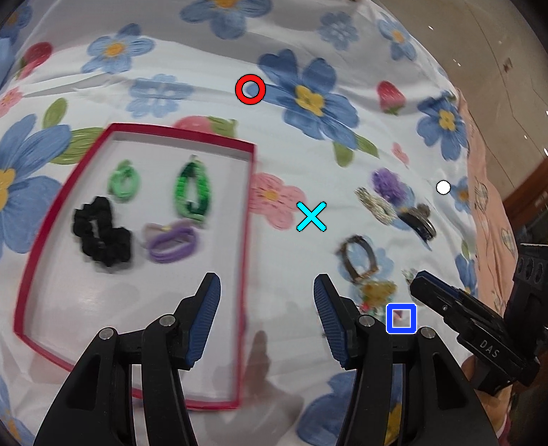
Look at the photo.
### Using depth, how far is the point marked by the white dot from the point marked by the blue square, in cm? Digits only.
53.1

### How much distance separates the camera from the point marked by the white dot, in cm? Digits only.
54.2

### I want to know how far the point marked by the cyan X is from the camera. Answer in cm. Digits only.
28.0

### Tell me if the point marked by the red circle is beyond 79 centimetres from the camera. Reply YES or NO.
NO

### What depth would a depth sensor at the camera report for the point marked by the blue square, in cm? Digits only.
24.7

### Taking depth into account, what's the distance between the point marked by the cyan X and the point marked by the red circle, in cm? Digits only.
27.3

